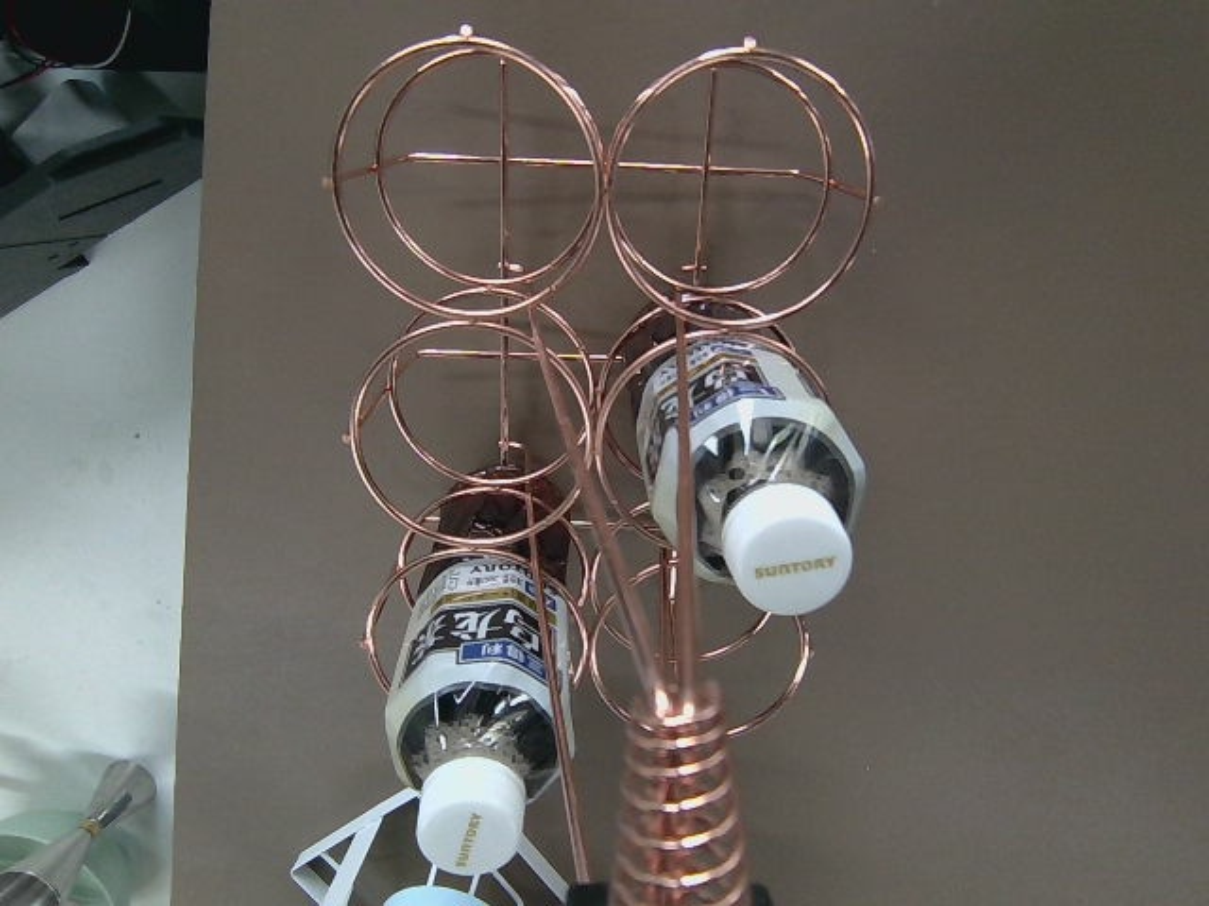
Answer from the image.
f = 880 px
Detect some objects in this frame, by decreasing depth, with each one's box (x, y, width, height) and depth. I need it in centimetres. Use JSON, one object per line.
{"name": "light green container", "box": [0, 810, 134, 96], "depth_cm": 61.1}
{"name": "metal jigger", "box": [0, 761, 157, 145], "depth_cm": 52.7}
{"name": "copper wire bottle rack", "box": [325, 26, 550, 880], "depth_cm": 42.4}
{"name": "black plastic part", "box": [0, 117, 202, 200], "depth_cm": 40.0}
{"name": "plastic bottle", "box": [385, 489, 184, 387], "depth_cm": 27.2}
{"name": "plastic bottle", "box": [623, 315, 242, 298], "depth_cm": 26.5}

